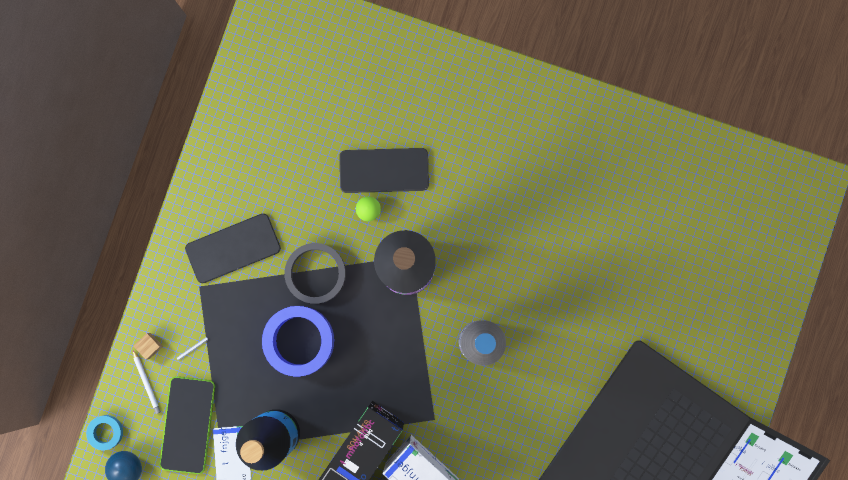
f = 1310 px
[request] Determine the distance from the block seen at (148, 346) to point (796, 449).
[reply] Around 100 cm
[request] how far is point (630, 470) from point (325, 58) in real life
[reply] Around 82 cm
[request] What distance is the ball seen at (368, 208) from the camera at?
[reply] Around 206 cm
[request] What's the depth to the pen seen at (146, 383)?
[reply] Around 208 cm
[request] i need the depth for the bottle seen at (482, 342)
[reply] Around 189 cm
